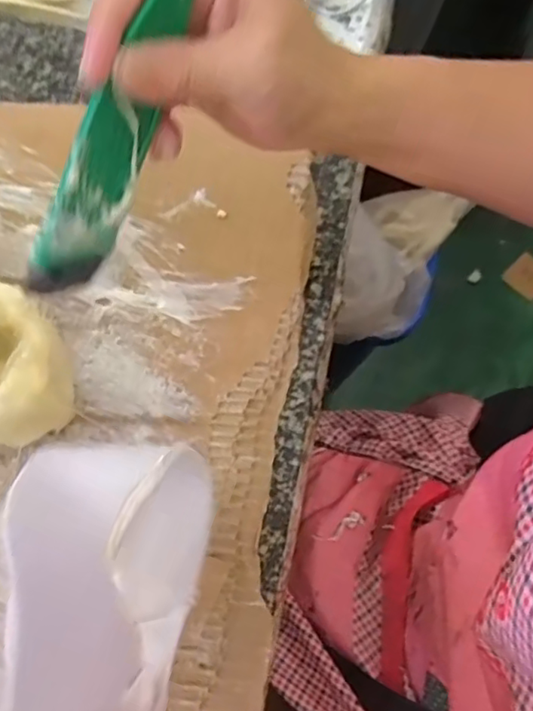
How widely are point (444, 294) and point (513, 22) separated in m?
0.596

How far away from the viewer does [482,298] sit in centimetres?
120.7

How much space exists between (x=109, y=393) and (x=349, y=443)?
20.3cm

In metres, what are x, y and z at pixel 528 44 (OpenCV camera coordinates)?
(0.529, -0.619, 1.453)

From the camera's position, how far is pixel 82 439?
12.09 inches

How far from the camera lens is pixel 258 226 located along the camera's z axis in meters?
0.358

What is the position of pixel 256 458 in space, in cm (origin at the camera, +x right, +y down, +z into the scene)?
(-0.6, 5.7, 31.7)

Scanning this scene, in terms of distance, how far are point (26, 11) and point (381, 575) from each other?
431 millimetres

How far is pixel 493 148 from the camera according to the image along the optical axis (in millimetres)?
305

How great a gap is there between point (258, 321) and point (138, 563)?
0.497ft

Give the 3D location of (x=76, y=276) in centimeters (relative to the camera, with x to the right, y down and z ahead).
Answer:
(-8.7, -3.4, 27.3)

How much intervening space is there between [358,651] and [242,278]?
0.808 ft

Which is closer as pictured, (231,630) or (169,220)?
(231,630)

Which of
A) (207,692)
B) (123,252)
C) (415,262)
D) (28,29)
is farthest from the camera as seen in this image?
(415,262)

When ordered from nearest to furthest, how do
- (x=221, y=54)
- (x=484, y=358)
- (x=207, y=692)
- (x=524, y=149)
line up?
(x=221, y=54) → (x=207, y=692) → (x=524, y=149) → (x=484, y=358)

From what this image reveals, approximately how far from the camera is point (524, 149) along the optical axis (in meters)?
0.310

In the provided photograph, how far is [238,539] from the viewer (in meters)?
0.297

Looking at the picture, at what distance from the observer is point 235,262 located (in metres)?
0.352

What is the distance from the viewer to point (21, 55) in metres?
0.397

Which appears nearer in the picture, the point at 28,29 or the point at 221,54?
the point at 221,54

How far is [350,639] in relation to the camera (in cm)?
37.2

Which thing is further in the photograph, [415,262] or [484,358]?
[484,358]

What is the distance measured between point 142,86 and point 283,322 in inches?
5.68
